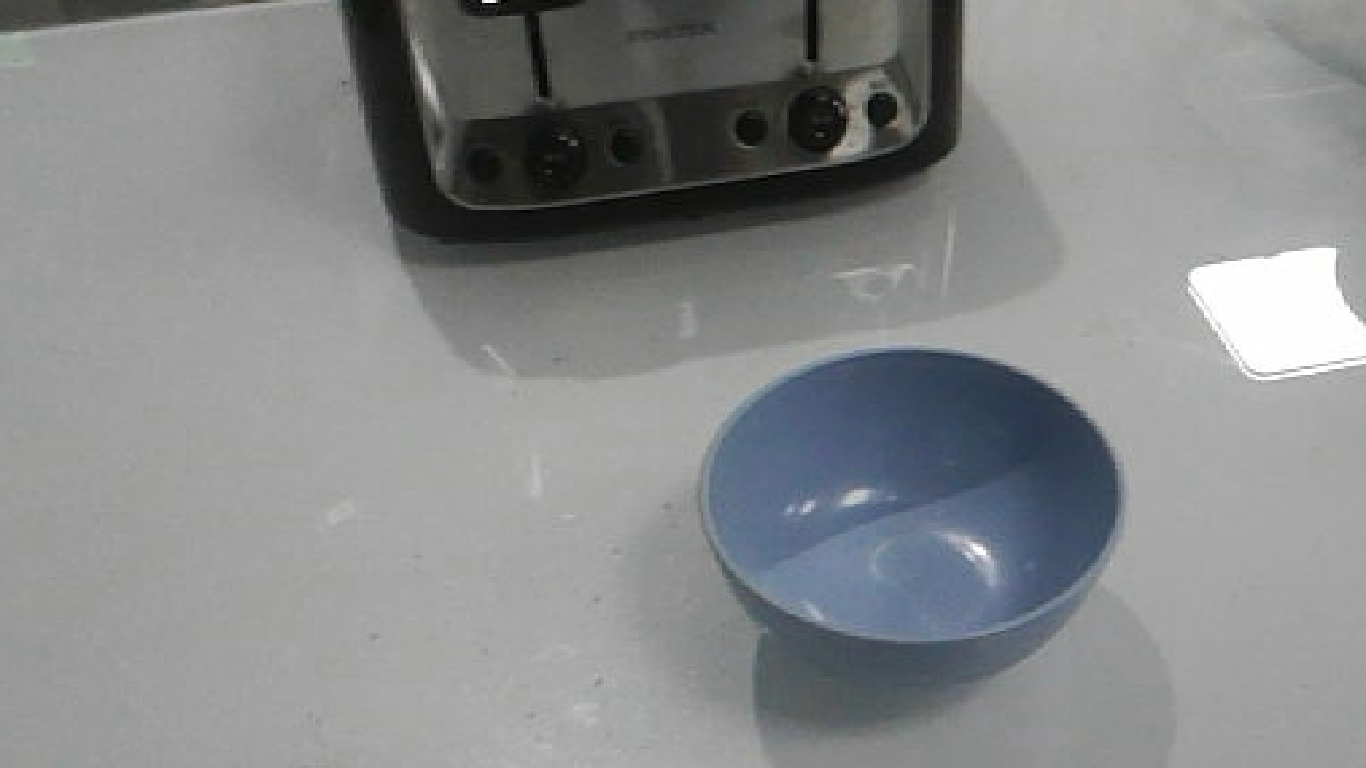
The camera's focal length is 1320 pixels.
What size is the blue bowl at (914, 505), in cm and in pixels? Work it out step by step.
Real size ≈ 13.1 cm
Edges: (704, 517), (1119, 517)
Size in pixels = 1119 − 704 = 415 px
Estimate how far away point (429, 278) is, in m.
0.598
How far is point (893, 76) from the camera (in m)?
0.590
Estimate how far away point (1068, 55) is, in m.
0.726
